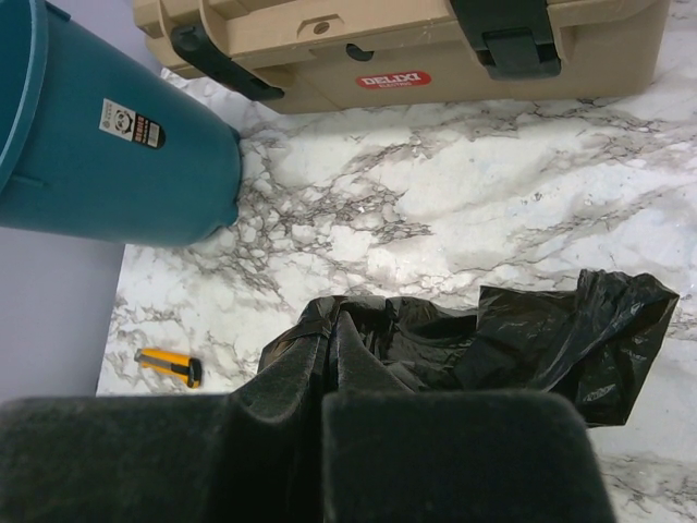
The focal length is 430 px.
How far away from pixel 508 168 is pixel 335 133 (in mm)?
215

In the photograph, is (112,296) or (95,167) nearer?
(95,167)

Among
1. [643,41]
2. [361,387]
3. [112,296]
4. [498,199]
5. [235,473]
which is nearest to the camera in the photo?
[235,473]

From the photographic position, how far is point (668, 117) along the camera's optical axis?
34.1 centimetres

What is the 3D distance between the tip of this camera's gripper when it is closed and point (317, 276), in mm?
355

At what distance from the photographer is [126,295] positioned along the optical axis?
0.703 metres

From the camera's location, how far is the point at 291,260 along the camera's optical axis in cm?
52.6

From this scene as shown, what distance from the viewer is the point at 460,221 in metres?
0.420

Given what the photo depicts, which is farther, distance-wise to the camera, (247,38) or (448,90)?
(448,90)

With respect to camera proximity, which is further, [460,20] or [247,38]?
[247,38]

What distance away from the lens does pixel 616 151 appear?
35.6 cm

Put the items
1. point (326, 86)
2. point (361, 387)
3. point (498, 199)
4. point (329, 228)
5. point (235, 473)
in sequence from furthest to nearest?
point (329, 228) > point (326, 86) > point (498, 199) > point (361, 387) > point (235, 473)

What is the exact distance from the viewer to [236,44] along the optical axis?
353mm

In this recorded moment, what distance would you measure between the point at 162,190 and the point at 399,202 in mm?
266

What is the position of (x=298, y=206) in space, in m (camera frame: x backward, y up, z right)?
(-0.532, 0.072, -0.066)

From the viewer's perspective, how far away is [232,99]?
0.633 m

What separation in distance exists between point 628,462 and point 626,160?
0.787 feet

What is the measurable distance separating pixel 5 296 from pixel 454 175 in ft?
2.188

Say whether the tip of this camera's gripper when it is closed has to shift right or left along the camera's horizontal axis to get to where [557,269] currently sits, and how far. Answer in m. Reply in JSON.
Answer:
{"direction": "right", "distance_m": 0.183}

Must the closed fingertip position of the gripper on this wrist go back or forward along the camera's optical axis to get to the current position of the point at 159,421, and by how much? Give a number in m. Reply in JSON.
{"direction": "back", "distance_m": 0.116}

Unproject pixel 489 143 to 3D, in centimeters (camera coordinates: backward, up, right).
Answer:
(-41.6, 11.9, 13.4)

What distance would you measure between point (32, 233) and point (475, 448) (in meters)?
0.795

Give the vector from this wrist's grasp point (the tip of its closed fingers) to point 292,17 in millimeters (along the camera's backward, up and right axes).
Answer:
(-168, 204, -39)

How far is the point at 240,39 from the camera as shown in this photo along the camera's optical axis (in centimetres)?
34.9

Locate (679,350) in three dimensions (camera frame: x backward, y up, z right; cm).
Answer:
(-31.5, -6.4, 24.5)

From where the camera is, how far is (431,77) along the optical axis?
1.264ft

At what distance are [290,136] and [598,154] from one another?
1.177ft
